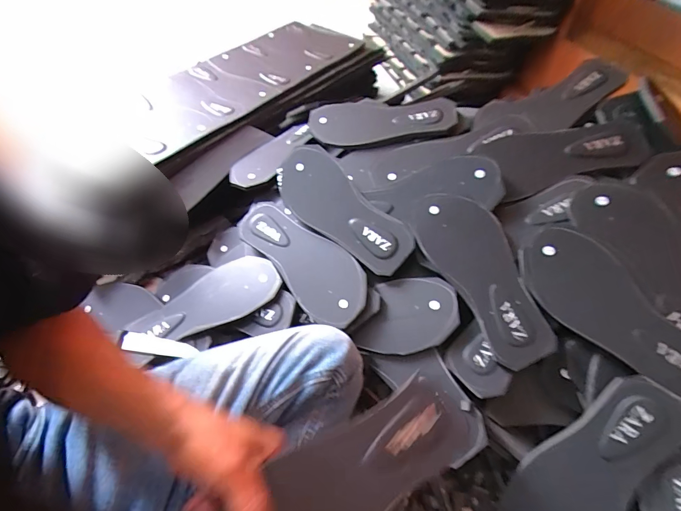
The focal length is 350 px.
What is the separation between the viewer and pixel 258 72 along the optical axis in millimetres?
839

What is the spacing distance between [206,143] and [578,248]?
61.6cm

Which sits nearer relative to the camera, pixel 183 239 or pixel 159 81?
pixel 183 239

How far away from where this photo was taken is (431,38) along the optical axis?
2.985ft

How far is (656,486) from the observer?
1.211 feet

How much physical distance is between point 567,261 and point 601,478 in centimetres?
24.3

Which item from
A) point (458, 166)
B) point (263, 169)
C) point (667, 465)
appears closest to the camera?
point (667, 465)

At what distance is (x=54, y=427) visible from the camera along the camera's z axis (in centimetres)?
35.9

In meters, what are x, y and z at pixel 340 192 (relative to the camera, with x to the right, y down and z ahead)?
(0.000, -0.098, 0.558)

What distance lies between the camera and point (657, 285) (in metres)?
0.426

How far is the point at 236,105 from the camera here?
2.375 ft

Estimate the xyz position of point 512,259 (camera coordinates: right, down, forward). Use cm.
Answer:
(22.7, 0.6, 46.8)

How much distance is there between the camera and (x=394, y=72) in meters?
1.084

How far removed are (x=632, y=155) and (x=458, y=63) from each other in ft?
1.836

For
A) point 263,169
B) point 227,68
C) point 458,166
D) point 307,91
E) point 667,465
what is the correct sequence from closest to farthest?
point 667,465 → point 458,166 → point 263,169 → point 307,91 → point 227,68

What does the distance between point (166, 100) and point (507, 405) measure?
0.846 m

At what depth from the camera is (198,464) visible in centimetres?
27.2

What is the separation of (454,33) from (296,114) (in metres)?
0.447

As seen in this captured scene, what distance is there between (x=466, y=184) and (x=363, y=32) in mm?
938

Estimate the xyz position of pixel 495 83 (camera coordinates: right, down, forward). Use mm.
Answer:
(398, -441, 911)

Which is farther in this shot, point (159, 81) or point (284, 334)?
point (159, 81)

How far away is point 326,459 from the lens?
0.991 ft

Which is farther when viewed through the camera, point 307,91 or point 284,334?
point 307,91
